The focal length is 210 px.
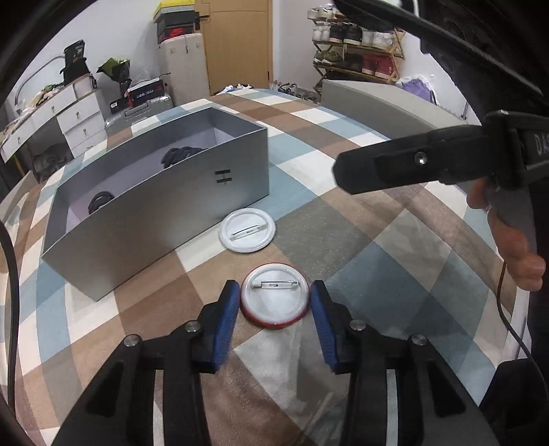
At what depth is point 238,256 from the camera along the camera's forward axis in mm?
144

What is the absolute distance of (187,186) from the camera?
0.122m

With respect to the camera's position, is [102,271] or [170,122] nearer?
[102,271]

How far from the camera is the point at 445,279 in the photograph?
0.126 metres

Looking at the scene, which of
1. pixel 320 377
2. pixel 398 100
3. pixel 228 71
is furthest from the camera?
pixel 228 71

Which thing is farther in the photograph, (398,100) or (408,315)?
(398,100)

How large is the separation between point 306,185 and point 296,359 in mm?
146

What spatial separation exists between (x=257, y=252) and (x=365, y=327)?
0.091 meters

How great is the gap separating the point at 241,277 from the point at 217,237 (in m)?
0.039

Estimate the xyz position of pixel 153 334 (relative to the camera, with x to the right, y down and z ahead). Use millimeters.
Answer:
(-76, 62, 106)

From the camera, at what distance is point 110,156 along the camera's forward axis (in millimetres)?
138

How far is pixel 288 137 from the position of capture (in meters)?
0.258

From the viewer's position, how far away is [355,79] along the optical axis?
1105 millimetres

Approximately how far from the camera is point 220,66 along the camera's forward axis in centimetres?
148.0

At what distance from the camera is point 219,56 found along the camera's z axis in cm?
140.3

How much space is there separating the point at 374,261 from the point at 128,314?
6.98 inches

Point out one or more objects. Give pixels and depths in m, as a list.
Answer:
- grey box (165, 202): 0.118 m
- red-rimmed pin badge (273, 296): 0.121 m

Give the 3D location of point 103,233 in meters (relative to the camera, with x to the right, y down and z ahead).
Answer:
(-0.102, -0.001, 0.095)
